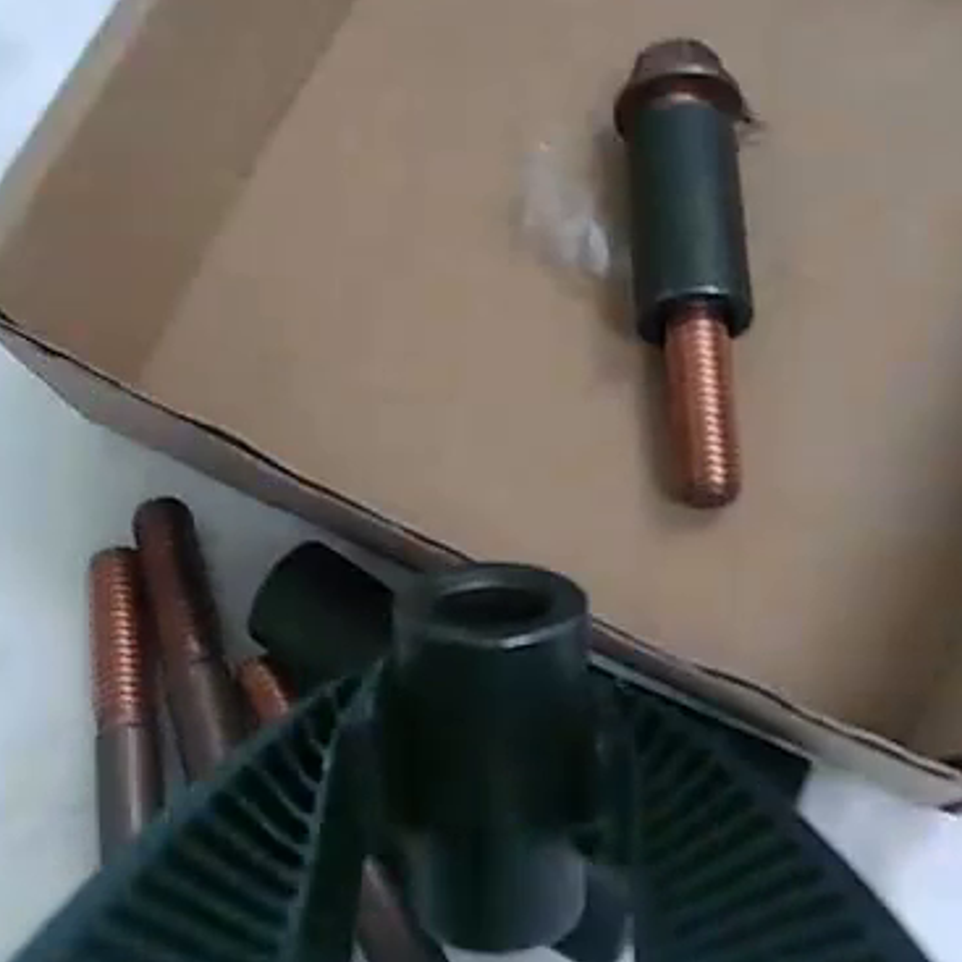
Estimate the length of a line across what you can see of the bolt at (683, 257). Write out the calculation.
Real size ≈ 8.1 cm
Edge pixels: (680, 40), (687, 501)
Size in the image = sqrt((687 - 680)^2 + (501 - 40)^2) = 461 px
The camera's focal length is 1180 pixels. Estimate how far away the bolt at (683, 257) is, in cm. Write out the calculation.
Distance from the camera = focal length * real size / size in the image = 1180 * 8.1 / 461 = 20.7 cm
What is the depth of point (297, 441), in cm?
20.6
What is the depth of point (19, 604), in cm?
19.9
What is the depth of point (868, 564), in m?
0.191
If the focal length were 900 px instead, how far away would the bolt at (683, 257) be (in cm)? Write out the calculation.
Distance from the camera = focal length * real size / size in the image = 900 * 8.1 / 461 = 15.8 cm
